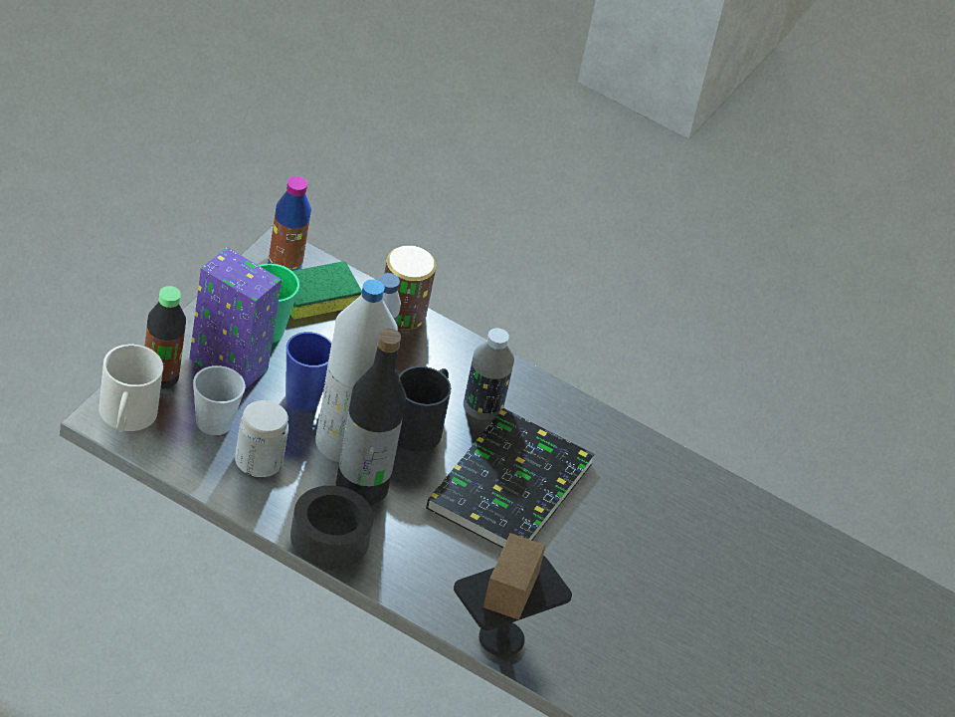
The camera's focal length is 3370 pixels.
Question: How far back from the lens is the mug at (x=424, y=407), in m? Format: JSON
Answer: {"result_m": 4.81}

Question: Is the cup at (x=217, y=398) more in the foreground than the surface at (x=190, y=109)? Format: JSON
Answer: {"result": true}

Question: Answer this for the image: the surface at (x=736, y=436) closer to the camera than the sponge at (x=324, y=290)? Format: JSON
Answer: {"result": false}

Question: Tell me the distance from the camera to the bottle at (x=167, y=334). Answer in m. Format: JSON
Answer: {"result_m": 4.81}

